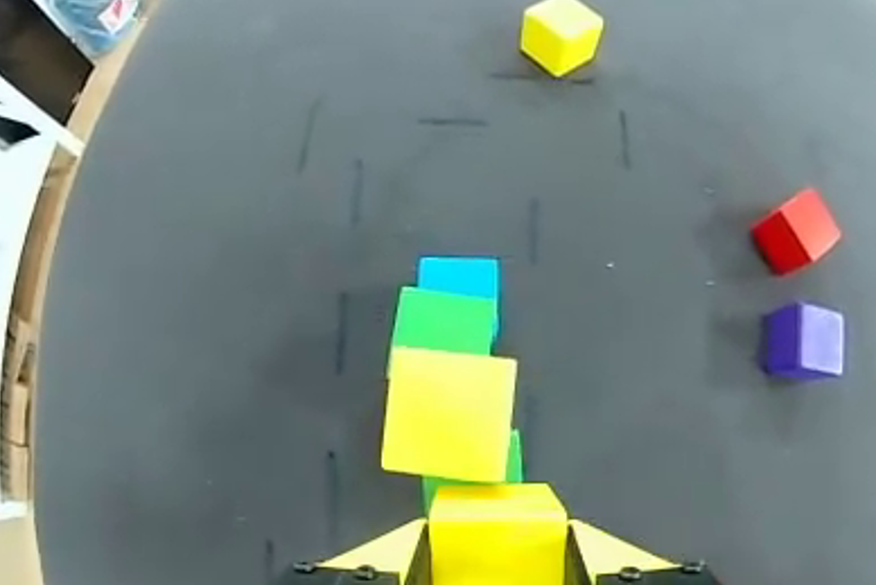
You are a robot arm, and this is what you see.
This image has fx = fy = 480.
To drag the red cube seen at [798, 233] toward the middle of the image, which side of it do you hold, right or left?
Answer:
Left
Treating the image as a 2D array with row 0 at the bottom, is the purple cube seen at [802, 335] in a lower-numbered row than the red cube seen at [798, 233]?
Answer:
Yes
Were the wrist camera rolled upside down about its lens axis, would the purple cube seen at [802, 335] show up to the right or left of the small yellow cube seen at [452, 398]?
Answer:
Left
If I drag the purple cube seen at [802, 335] straight toward the small yellow cube seen at [452, 398], which way does it move in the image, right or left?
Answer:
Left
Judging sizes from this photo as if everything were the same distance away, would you overestimate or underestimate the size of the small yellow cube seen at [452, 398] relative to the red cube seen at [798, 233]?
Answer:
Overestimate
Calling sorted(objects, key=lambda o: o.y) on pixel coordinates with y pointing down, which is first, the small yellow cube seen at [452, 398] or the red cube seen at [798, 233]?
Answer:
The red cube
